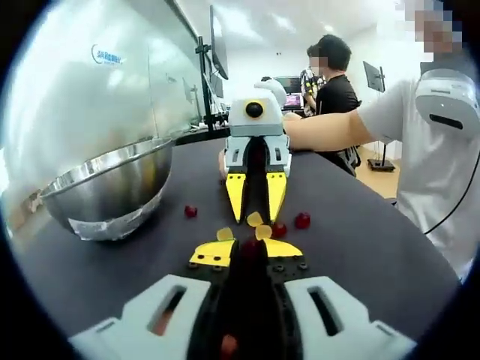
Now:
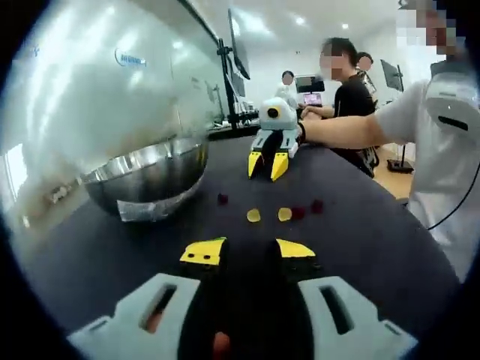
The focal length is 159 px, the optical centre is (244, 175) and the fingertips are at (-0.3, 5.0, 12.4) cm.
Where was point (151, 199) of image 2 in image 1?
[107, 214]
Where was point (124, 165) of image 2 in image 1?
[85, 172]
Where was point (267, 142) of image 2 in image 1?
[247, 151]
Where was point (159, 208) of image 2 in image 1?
[114, 228]
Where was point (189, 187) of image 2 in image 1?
[146, 201]
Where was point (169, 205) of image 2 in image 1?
[125, 223]
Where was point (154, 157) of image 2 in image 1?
[114, 163]
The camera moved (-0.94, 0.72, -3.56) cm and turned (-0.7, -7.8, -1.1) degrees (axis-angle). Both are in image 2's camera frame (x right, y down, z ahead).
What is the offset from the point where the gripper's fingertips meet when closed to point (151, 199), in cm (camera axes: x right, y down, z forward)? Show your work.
Match in image 1: (107, 214)
Lens distortion: too large to triangulate
Depth by eye ≈ 13.6 cm
Right of the camera ≈ -9.2 cm
Down from the camera ≈ 2.3 cm
Offset = (right, down, depth) - fingertips = (-9.2, 2.3, 13.6) - (-0.3, 5.0, 12.4) = (-8.9, -2.7, 1.2) cm
Would closing now pinch that exact spot? no
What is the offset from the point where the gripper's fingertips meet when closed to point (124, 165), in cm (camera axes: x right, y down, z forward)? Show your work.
Match in image 1: (85, 172)
Lens distortion: too large to triangulate
Depth by eye ≈ 23.3 cm
Right of the camera ≈ -22.4 cm
Down from the camera ≈ -1.8 cm
Offset = (right, down, depth) - fingertips = (-22.4, -1.8, 23.3) - (-0.3, 5.0, 12.4) = (-22.1, -6.8, 10.9) cm
Would closing now pinch that exact spot? no
